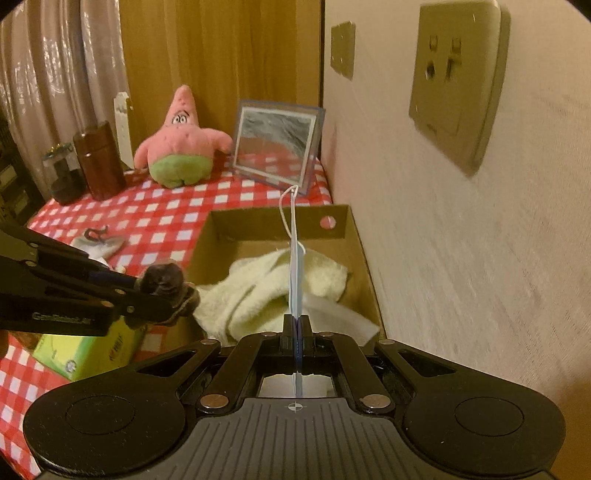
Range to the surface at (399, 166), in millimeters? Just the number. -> 206
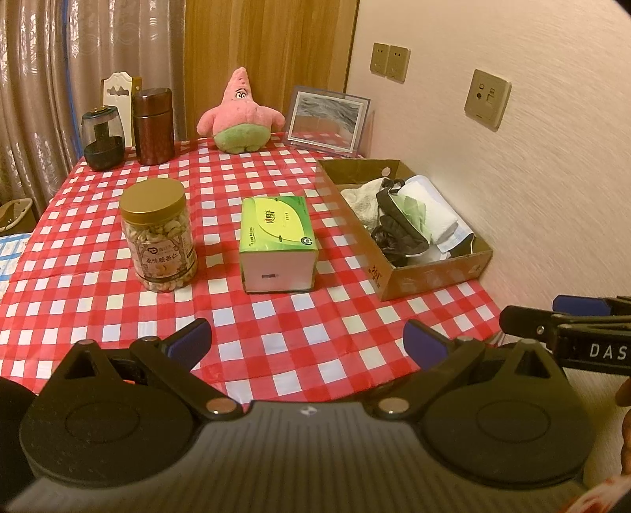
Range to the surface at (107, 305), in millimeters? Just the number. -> 344
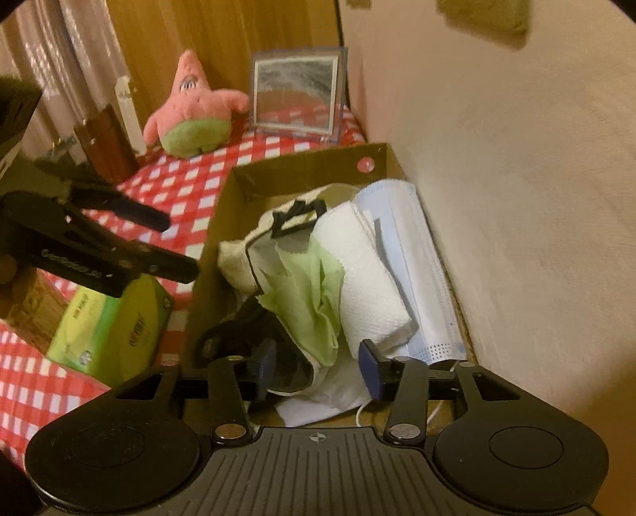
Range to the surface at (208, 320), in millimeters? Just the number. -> 251
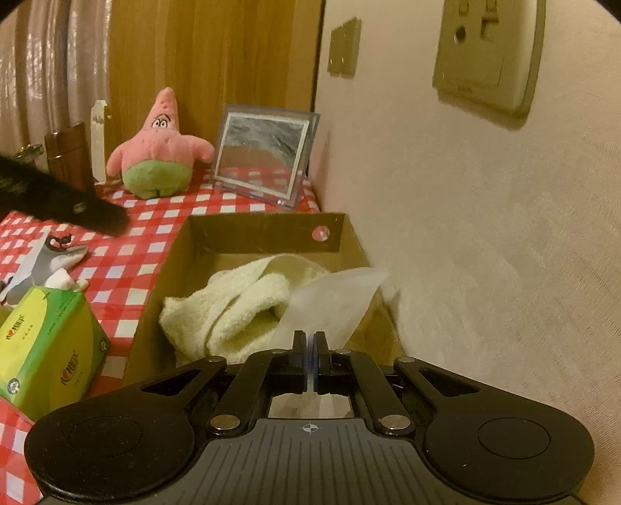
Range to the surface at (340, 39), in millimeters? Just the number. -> 334
